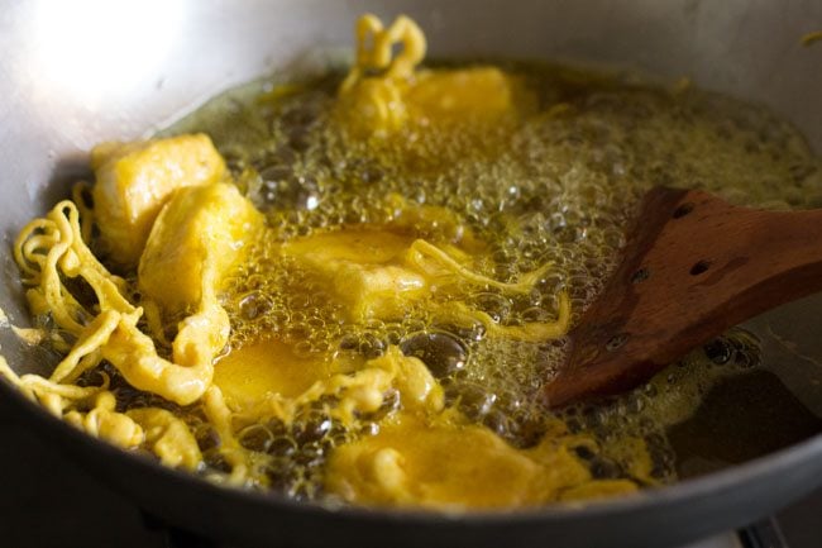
Let me know the depth of the batter-coated paneer cube at (x=363, y=270). I need it in m. Roughly is fine. Answer: 0.40 m
